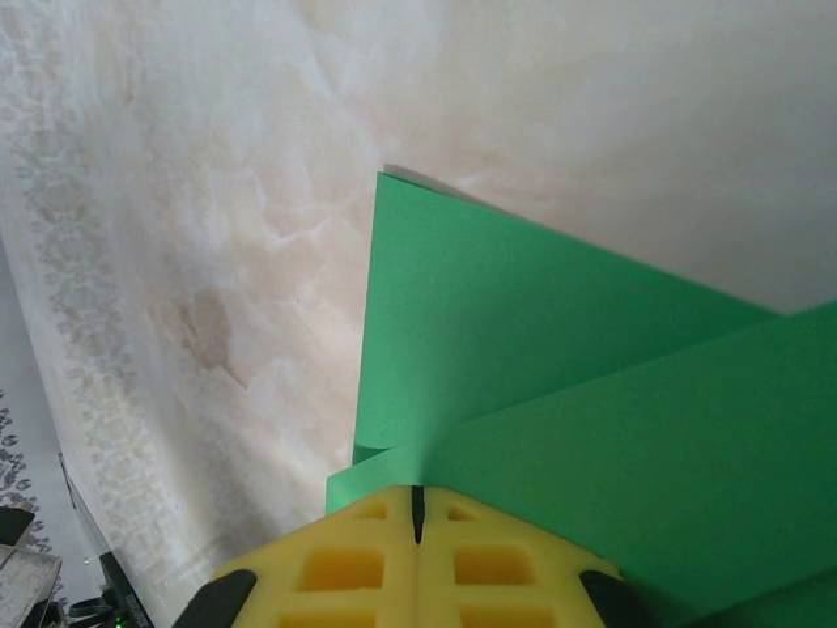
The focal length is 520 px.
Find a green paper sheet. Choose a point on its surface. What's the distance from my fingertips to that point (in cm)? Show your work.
Where the fingertips would meet: pixel (422, 514), depth: about 9.3 cm
Green paper sheet: pixel (687, 465), depth: about 5.9 cm
Forward = object depth - fingertip depth = 5.9 - 9.3 = -3.4 cm
Right of the fingertips: about 3.0 cm
Down from the fingertips: about -1.9 cm
Total distance = sqrt(forward^2 + right^2 + down^2) = sqrt((-3.4)^2 + 3.0^2 + (-1.9)^2) = 4.9 cm
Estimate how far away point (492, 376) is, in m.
0.077
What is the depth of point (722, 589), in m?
0.059
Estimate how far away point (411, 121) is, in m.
0.075
